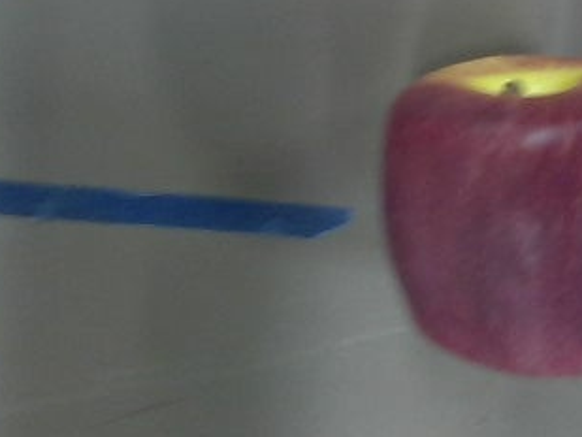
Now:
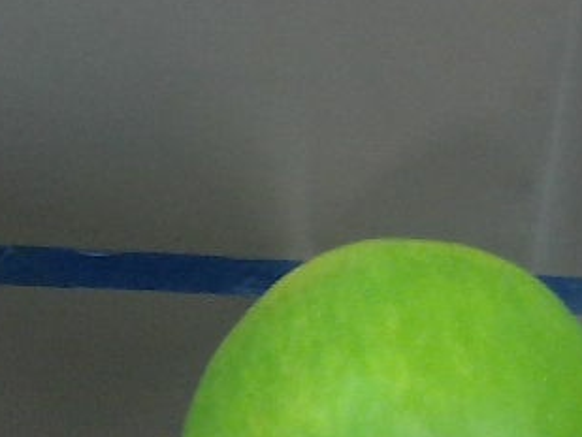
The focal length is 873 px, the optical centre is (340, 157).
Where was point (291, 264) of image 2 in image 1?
[318, 207]
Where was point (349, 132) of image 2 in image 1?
[366, 92]
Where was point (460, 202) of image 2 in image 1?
hidden
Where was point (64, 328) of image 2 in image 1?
[110, 259]
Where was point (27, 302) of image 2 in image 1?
[77, 235]
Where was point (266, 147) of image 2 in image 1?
[292, 104]
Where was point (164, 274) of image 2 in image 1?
[199, 213]
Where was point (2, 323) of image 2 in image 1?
[55, 253]
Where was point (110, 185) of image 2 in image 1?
[153, 134]
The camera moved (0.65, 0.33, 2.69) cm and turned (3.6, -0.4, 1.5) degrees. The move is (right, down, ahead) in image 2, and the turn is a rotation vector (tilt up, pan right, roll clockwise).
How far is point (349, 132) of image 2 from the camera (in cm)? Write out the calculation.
In image 1: (366, 92)
Lens distortion: small
Corrected for the turn = (366, 92) rotated by (-3.6, 0.4, -1.5) degrees = (371, 146)
Parallax in x = 371 − 349 = 22 px
Pixels from centre = 371 − 340 = 31 px
Depth = (focal length × move right − pixels from centre × move ahead) / parallax = (873 × 0.65 − 31 × 2.69) / 22 = (567.45 − 83.39) / 22 = 484.06 / 22 = 22.0 cm
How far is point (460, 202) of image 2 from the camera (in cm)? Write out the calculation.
In image 1: hidden, so can't triangulate
Estimated depth ≈ 22.1 cm
